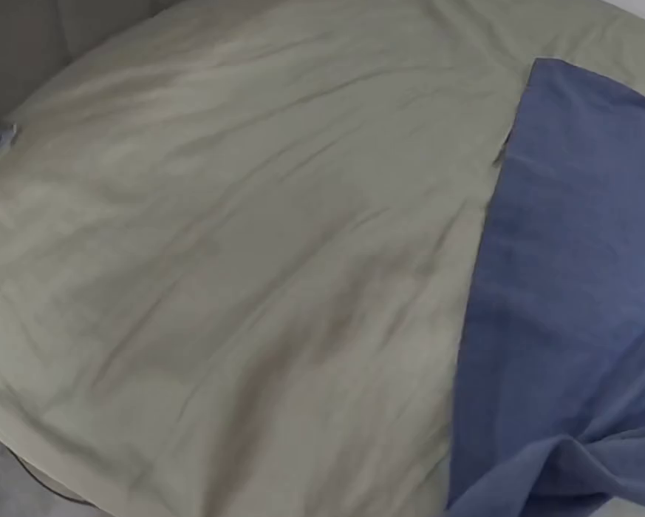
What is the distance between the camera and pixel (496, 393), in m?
0.172 m
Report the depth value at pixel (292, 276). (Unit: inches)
8.5 in
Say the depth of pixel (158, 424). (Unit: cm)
17.4 cm
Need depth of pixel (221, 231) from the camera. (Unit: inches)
9.5 in
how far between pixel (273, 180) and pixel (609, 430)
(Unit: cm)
23.8 cm
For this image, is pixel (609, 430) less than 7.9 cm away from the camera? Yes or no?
no
